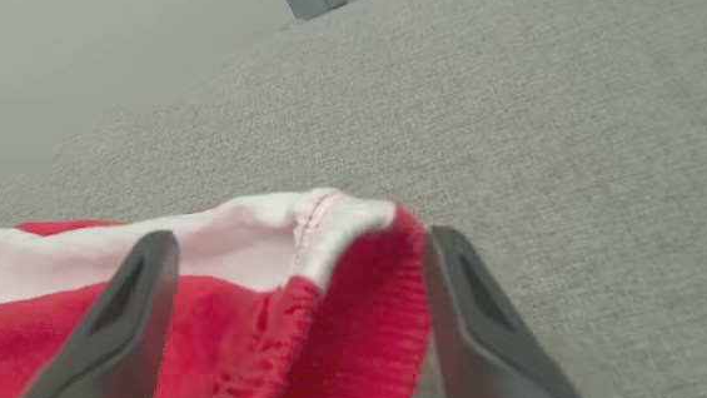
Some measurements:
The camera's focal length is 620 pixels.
Is it the case that the spot at pixel column 632, row 15 lies farther from the camera than the spot at pixel column 494, row 376? Answer yes or no.
Yes
Give the depth of the spot at pixel column 222, row 41 relative to the camera. I need it in centimeters. Roughly is fine.
62
What's the depth of the spot at pixel column 421, row 185 in this frame (centimeters)? Roughly is fine.
18
Please tell me the depth of the spot at pixel column 349, row 132 as seen from the camera. I need it in centimeters. Roughly is fine.
22
How far is the spot at pixel column 509, row 338 from me, looking through this camera (centimeters)? Roughly is fine.
8
